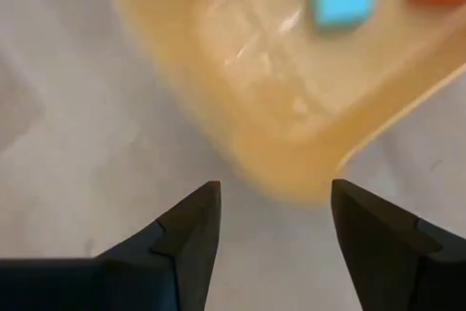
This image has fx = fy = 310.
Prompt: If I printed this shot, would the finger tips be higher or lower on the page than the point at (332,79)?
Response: Lower.

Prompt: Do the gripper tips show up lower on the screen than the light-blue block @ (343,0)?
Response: Yes.

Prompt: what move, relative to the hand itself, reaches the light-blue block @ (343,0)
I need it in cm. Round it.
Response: Right by 4 cm, up by 7 cm and forward by 9 cm.

